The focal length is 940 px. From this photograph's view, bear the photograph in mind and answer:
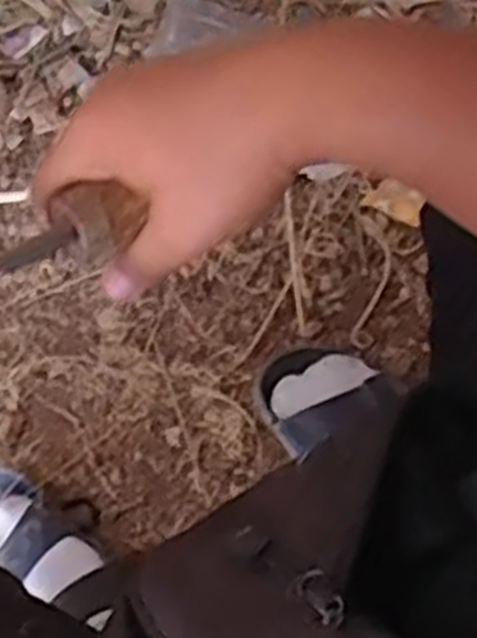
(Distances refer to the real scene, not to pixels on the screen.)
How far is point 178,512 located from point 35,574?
12.9cm

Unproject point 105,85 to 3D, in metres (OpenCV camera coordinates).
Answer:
(-0.051, -0.090, 0.352)

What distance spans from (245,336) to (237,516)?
0.45 m

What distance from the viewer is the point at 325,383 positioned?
30.03 inches

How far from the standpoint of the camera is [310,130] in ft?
1.10

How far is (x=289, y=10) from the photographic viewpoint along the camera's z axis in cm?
90.3

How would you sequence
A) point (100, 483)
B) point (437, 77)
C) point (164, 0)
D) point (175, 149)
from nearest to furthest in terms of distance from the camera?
point (437, 77), point (175, 149), point (100, 483), point (164, 0)

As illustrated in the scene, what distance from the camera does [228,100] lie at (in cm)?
33.7

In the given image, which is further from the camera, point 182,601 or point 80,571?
point 80,571

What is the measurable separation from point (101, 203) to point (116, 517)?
458 millimetres

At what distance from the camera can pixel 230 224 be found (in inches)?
14.31

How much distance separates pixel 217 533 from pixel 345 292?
469 millimetres

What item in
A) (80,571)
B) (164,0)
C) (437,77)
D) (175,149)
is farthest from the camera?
(164,0)

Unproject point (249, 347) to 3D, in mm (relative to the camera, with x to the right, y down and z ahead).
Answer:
(9, 23, 830)

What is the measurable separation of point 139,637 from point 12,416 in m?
0.45

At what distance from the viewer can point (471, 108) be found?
1.036ft

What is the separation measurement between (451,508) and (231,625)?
10.4 cm

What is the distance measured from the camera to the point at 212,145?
13.62 inches

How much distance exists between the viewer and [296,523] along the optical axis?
35.9cm

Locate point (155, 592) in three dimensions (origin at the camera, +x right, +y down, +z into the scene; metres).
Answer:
(-0.033, 0.105, 0.384)

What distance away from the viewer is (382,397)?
754 millimetres

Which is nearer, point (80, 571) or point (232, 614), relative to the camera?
point (232, 614)

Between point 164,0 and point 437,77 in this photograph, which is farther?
point 164,0
